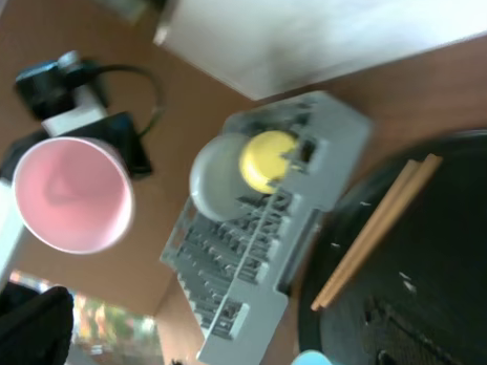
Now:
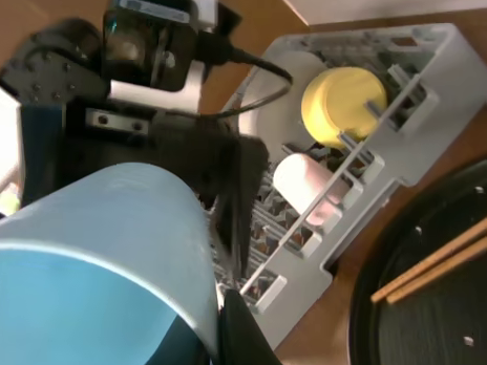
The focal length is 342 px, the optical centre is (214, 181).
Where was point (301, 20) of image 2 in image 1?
[249, 98]
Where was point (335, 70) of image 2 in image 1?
[261, 134]
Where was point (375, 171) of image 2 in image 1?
[295, 205]
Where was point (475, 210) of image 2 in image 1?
[367, 218]
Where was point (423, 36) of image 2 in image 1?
[309, 101]
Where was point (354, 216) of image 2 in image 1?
[290, 242]
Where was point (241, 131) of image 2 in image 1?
[198, 195]
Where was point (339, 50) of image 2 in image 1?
[266, 119]
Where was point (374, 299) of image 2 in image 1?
[313, 307]
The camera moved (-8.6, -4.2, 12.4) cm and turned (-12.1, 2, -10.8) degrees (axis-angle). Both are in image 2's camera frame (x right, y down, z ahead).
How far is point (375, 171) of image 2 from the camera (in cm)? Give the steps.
Match in image 1: (295, 205)
Lens distortion: small
Without the rotation = (295, 205) rotated by (12.1, -2, 10.8) degrees = (284, 147)
Parallax in x = 284 - 375 = -91 px
Pixels from centre = 284 - 214 = 70 px
Depth = (focal length * move right - pixels from centre * move ahead) / parallax = (342 * (-8.6) - 70 * 12.4) / (-91) = (-2941.2 - 868) / (-91) = -3809.2 / (-91) = 41.9 cm
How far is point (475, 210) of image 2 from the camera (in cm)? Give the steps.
Match in image 1: (367, 218)
Lens distortion: small
Without the rotation = (367, 218) rotated by (12.1, -2, 10.8) degrees = (349, 172)
Parallax in x = 349 - 475 = -126 px
Pixels from centre = 349 - 214 = 135 px
Depth = (focal length * move right - pixels from centre * move ahead) / parallax = (342 * (-8.6) - 135 * 12.4) / (-126) = (-2941.2 - 1674) / (-126) = -4615.2 / (-126) = 36.6 cm
